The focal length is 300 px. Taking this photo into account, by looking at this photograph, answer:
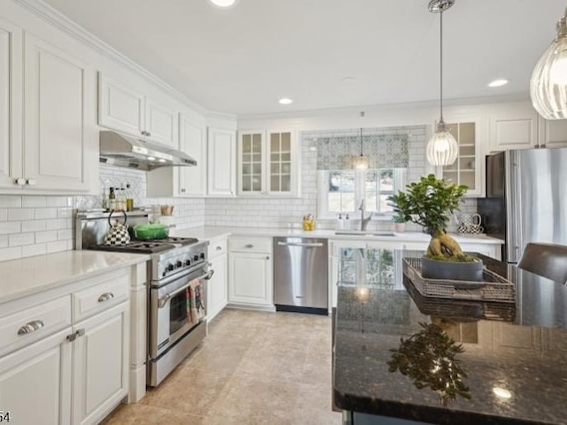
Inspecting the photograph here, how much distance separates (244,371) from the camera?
2.31 m

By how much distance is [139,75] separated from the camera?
249 centimetres

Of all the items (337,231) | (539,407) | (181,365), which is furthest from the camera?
(337,231)

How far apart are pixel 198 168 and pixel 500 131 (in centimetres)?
335

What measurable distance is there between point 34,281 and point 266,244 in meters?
2.35

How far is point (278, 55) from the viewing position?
230cm

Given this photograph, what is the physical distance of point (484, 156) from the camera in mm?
3361

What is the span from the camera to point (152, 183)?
308cm

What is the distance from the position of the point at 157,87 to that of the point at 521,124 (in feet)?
12.2

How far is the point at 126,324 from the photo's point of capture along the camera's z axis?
1.85 metres

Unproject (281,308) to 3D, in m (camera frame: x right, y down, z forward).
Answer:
(-0.03, 1.14, 3.57)

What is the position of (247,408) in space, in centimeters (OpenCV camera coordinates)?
(-23, 124, 191)

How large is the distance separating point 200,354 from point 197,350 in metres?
0.08

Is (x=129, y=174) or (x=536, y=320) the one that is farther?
(x=129, y=174)

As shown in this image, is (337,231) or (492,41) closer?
(492,41)

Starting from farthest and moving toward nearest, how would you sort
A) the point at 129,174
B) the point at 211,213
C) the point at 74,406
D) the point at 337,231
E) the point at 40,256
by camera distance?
the point at 211,213 → the point at 337,231 → the point at 129,174 → the point at 40,256 → the point at 74,406

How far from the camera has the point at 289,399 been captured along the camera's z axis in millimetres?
2007

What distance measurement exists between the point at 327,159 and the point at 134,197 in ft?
7.77

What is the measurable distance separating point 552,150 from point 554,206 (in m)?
0.51

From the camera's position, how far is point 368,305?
1.10 meters

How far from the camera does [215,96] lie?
318cm

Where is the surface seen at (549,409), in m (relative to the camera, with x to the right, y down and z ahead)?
(0.46, 0.34, 0.53)

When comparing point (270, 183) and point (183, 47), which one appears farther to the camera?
point (270, 183)
